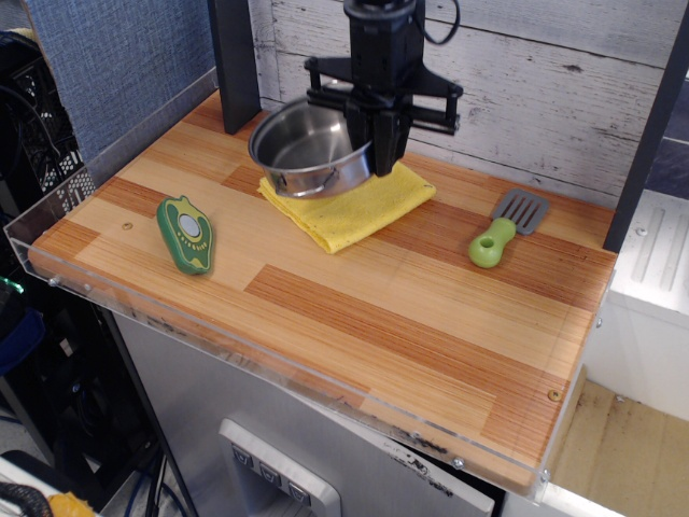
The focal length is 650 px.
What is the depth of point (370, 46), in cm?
37.0
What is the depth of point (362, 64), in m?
0.380
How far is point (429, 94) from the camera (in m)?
0.377
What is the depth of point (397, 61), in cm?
37.5
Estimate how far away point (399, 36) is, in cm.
36.6
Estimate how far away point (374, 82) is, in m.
0.385
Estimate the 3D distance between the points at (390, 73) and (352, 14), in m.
0.041
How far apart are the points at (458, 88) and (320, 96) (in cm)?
9.1
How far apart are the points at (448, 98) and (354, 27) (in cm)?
6.6
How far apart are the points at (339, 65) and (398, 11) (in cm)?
6.3
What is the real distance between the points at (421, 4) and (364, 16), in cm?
5.1
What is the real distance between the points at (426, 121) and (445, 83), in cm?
2.4
